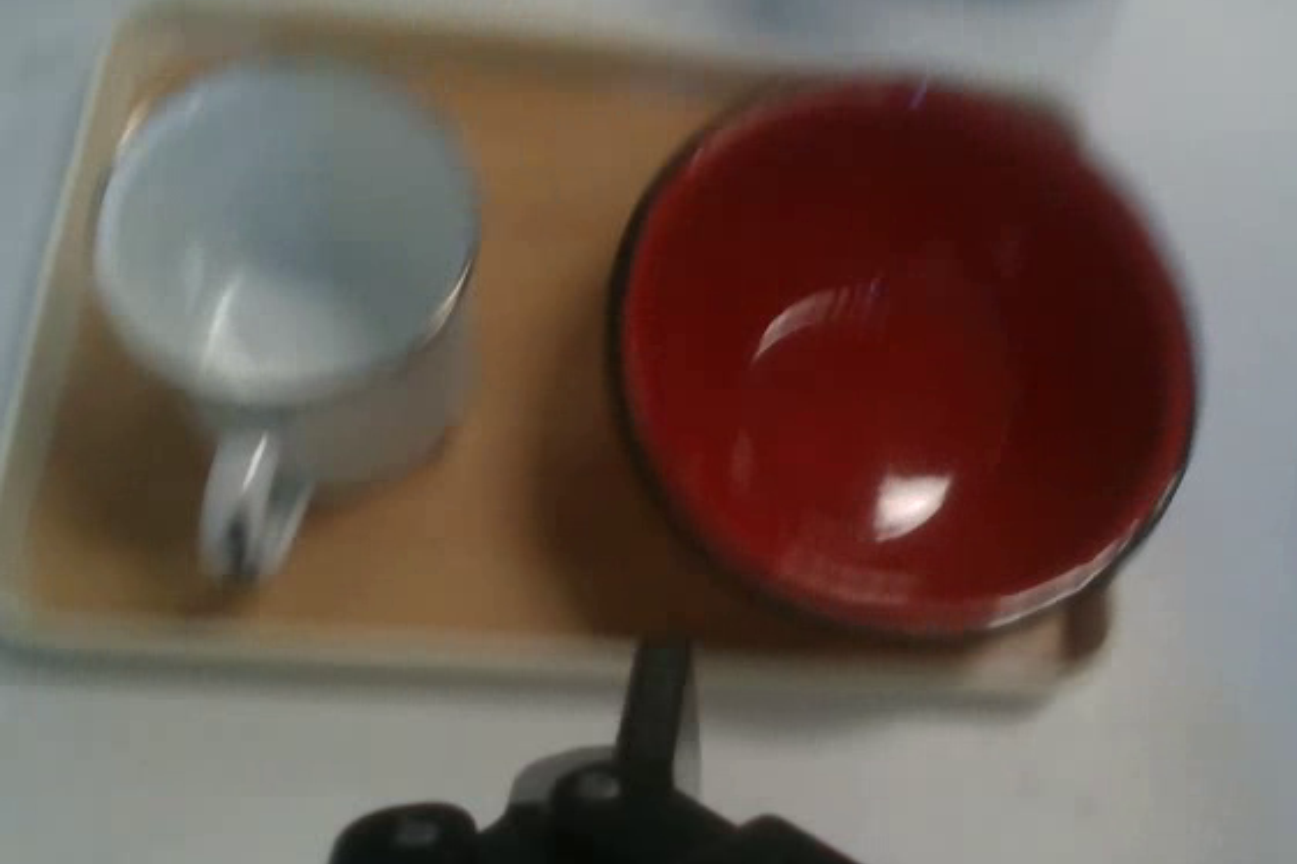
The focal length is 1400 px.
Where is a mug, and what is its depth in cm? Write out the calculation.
Position in the image: (290, 276)
Opposite edges: (218, 69), (379, 477)
Size in the image = √((379 - 218)² + (477 - 69)²) = 439 px
Actual size ≈ 10.7 cm
Distance from the camera = focal length × actual size / size in the image = 1400 × 10.7 / 439 = 34.1 cm
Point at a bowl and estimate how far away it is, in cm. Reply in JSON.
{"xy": [904, 346], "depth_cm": 41.4}
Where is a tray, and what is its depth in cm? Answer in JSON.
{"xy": [545, 543], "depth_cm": 38.6}
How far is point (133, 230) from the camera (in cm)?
32.1
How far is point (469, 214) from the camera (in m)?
0.324
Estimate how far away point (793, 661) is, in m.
0.383
